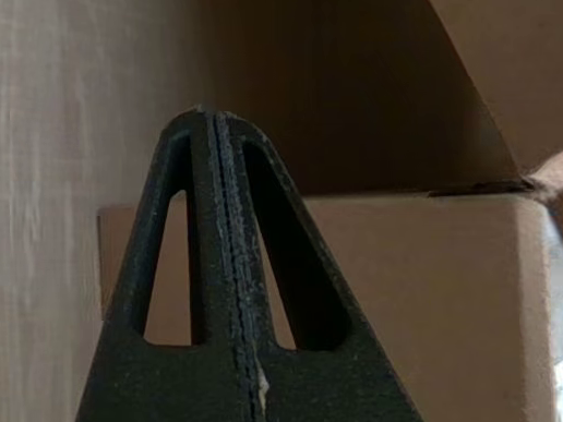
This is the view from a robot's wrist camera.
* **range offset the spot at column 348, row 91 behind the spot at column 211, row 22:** 68 mm
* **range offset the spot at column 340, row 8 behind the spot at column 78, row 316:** 133 mm
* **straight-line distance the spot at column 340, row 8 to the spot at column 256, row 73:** 75 mm
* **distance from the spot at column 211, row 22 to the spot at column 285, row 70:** 49 mm
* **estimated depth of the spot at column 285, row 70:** 302 mm
